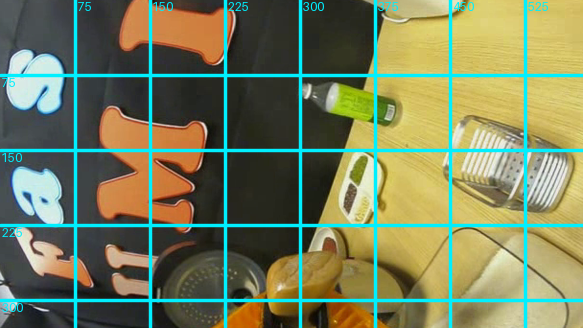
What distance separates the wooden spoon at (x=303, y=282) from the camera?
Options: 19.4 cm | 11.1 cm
11.1 cm
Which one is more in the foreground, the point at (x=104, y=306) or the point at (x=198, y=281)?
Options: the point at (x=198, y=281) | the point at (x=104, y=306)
the point at (x=198, y=281)
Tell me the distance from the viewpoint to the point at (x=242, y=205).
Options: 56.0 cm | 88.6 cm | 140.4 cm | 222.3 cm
88.6 cm
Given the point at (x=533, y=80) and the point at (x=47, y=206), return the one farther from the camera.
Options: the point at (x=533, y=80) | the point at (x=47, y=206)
the point at (x=47, y=206)
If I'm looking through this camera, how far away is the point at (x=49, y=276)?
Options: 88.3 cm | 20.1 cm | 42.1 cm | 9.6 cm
88.3 cm
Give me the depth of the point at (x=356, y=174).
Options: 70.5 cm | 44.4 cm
70.5 cm
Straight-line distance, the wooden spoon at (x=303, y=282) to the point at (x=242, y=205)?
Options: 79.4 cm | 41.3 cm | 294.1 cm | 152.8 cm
79.4 cm
